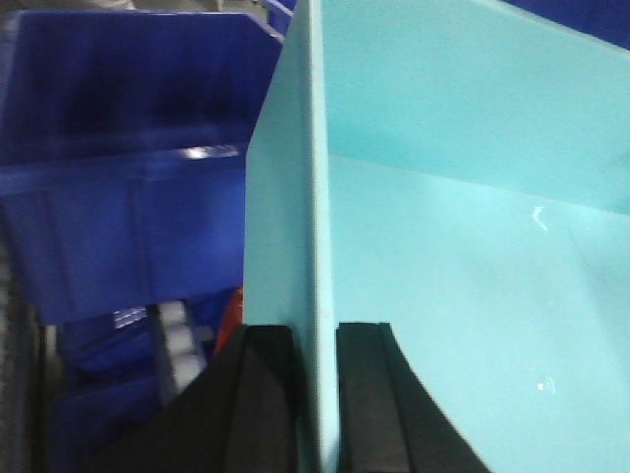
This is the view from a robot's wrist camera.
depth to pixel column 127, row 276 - 460mm
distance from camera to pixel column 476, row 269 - 251mm
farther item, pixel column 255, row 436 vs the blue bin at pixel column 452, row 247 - the blue bin at pixel column 452, row 247
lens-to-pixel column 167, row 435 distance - 75mm
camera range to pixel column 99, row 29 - 703mm
